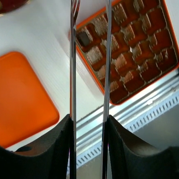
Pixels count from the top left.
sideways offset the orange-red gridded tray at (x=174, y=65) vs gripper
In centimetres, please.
The left/right gap between the gripper fingers and the orange-red gridded tray at (x=174, y=65) measures 19 centimeters right.
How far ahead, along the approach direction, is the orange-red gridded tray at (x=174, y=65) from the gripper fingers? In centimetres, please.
Along where the gripper points, the separation between its tips and the orange-red gridded tray at (x=174, y=65) is 20 centimeters.
